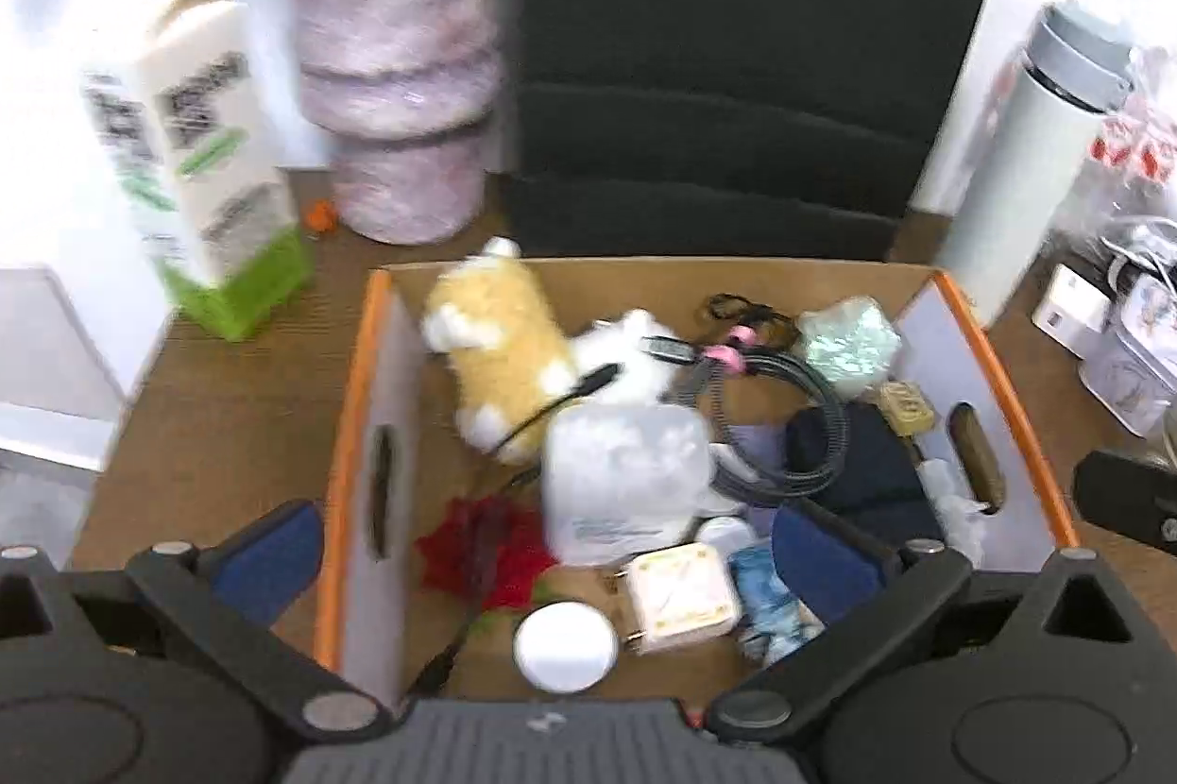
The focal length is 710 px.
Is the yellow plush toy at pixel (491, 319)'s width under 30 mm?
Nope
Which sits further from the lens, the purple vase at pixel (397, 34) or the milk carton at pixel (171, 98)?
The purple vase
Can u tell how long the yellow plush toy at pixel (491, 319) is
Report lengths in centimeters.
About 7.9 cm
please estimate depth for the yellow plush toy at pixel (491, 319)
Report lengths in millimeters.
About 320 mm
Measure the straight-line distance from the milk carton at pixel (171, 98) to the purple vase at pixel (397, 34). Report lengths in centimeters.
About 12.4 cm
